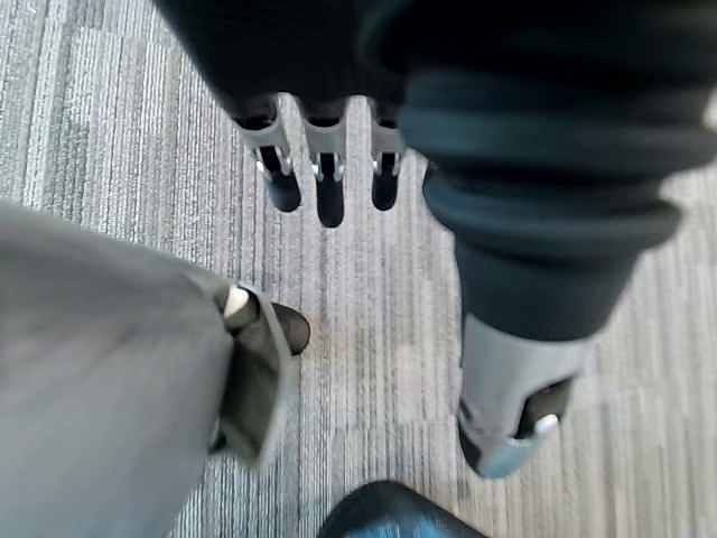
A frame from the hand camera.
Prompt: Depth of the spot at pixel (445,272) from the viewer?
Response: It's 53.3 cm away.

Prompt: Find the depth of the spot at pixel (462,280).
Response: About 6.3 cm.

Prompt: Range to the spot at pixel (140,515)?
Response: Around 7.8 cm.

Prompt: What is the distance between the spot at pixel (667,467) and the spot at pixel (461,271), measured point to point?
Response: Looks like 99.1 cm.

